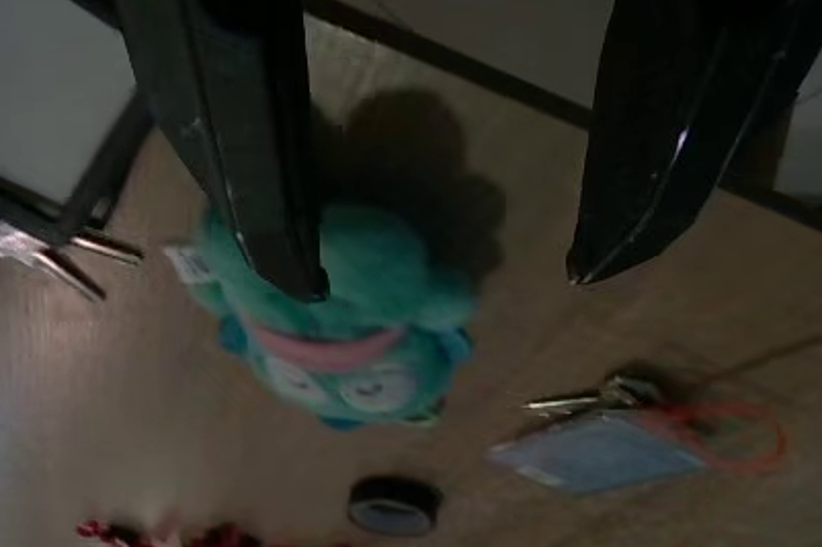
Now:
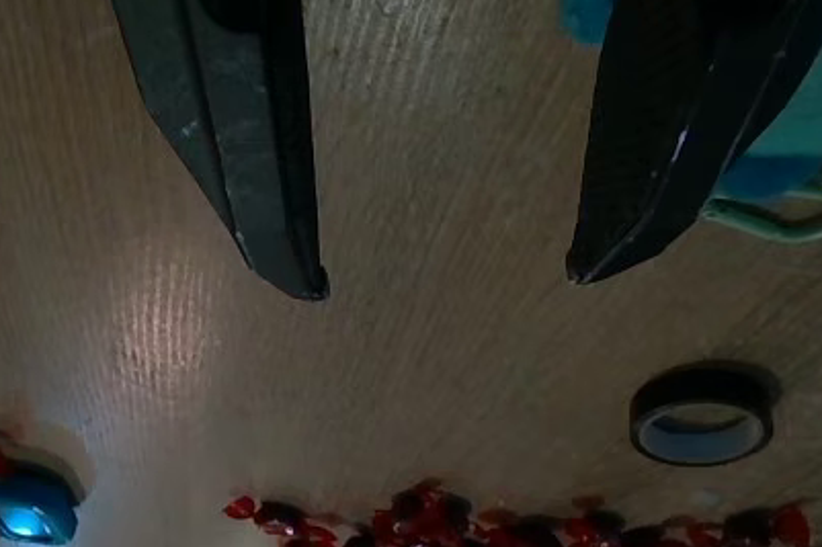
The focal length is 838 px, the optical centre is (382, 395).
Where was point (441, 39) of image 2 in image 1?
[186, 311]
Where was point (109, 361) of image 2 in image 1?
out of view
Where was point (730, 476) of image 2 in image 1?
[433, 540]
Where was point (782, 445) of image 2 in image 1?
[453, 527]
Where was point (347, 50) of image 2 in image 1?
[133, 307]
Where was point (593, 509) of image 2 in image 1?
out of view
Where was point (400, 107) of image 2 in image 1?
[168, 334]
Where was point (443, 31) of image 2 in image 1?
[186, 308]
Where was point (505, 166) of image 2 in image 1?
[236, 368]
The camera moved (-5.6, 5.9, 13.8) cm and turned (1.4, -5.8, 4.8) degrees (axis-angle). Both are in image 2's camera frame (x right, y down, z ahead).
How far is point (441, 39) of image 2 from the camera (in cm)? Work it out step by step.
Same point in image 1: (186, 311)
Lens distortion: small
Corrected for the turn = (186, 311) rotated by (-1.4, 5.8, -4.8) degrees = (269, 346)
Disparity in y = 346 - 39 = 307 px
Pixels from centre = 346 - 395 = -49 px
Depth = (focal length * move down - pixels from centre * move ahead) / disparity = (838 * 5.9 - (-49) * 13.8) / 307 = (4944.2 - (-676.2)) / 307 = 5620.4 / 307 = 18.3 cm
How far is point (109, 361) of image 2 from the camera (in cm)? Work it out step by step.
Same point in image 1: out of view, so can't triangulate
Depth ~ 32.3 cm
